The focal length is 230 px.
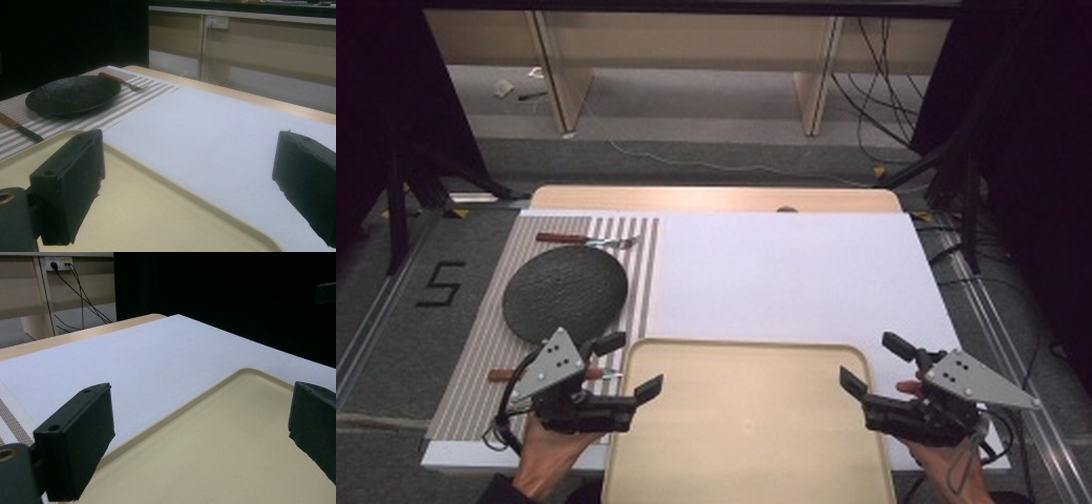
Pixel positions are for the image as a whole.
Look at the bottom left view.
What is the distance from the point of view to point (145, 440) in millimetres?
286

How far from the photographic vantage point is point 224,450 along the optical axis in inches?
10.95

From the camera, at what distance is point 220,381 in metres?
0.392

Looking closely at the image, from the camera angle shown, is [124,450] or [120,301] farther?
[120,301]

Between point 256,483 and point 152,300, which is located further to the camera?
point 152,300

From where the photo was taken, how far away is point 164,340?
0.560m

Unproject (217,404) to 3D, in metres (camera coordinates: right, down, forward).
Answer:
(0.079, 0.042, 0.354)

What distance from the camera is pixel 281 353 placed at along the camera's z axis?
53.5 centimetres

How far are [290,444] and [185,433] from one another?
14.0 cm

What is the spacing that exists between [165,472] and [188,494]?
0.114 feet

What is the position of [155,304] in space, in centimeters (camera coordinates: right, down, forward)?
(-7.6, -44.5, 137.7)

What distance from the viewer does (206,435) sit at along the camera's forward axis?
29.9 cm

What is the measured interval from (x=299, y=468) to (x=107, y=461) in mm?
225

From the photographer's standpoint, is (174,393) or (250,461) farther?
(174,393)

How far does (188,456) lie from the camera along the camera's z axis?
27.0 centimetres

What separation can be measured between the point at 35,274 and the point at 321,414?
57.44 inches

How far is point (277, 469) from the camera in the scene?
0.847 feet
